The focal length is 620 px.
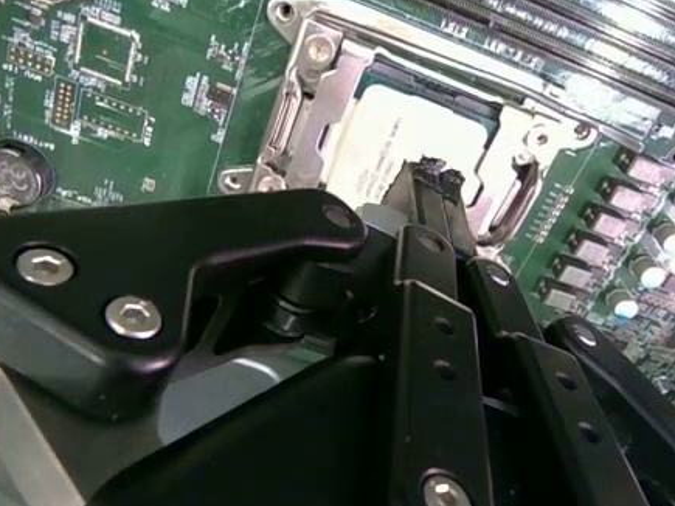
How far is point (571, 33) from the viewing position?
0.537 ft

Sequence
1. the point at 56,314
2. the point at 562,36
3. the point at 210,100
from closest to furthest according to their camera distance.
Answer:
the point at 56,314, the point at 562,36, the point at 210,100

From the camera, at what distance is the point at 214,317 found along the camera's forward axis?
97mm

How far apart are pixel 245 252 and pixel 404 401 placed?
0.034 meters

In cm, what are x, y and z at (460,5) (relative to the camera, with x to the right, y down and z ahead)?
(3.3, -6.7, 16.2)

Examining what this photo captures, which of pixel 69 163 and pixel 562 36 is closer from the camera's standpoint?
pixel 562 36

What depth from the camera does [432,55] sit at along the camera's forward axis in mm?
170

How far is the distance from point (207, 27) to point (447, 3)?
0.068 metres

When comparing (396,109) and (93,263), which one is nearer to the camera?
(93,263)

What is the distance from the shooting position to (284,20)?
0.563 feet

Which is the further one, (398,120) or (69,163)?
(69,163)

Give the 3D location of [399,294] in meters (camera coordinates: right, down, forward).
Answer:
(0.010, 0.007, 0.099)

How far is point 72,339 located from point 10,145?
15.2 cm

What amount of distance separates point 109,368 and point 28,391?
0.012m

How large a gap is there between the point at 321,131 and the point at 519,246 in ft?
0.252

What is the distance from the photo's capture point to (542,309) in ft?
0.703

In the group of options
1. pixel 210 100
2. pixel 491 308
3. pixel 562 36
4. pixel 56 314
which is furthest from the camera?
pixel 210 100

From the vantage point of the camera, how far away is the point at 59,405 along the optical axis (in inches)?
2.87

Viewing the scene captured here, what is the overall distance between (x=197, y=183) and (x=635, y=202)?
0.453ft

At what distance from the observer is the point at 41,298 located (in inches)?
2.79

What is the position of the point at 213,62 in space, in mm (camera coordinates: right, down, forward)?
(-36, -55, 179)

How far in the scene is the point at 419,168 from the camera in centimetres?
15.9

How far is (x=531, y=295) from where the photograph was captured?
0.212m
